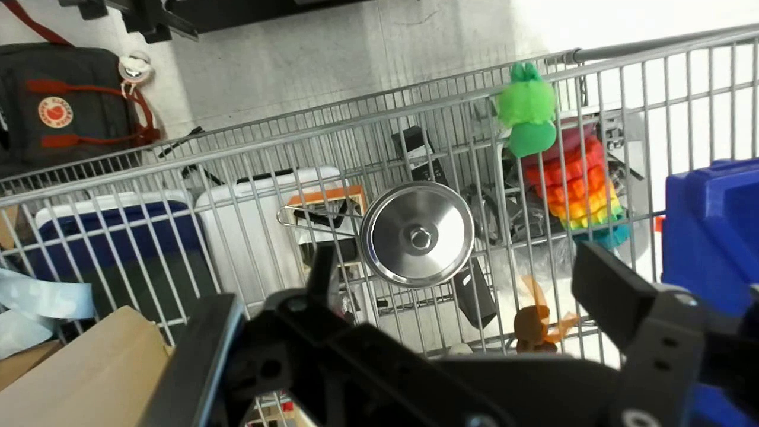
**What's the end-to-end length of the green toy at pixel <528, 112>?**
Estimated 0.076 m.

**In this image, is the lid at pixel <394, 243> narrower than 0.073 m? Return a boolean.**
False

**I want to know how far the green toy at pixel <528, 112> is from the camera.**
Somewhere near 0.352 m.

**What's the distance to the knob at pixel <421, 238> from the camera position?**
It's about 0.384 m away.

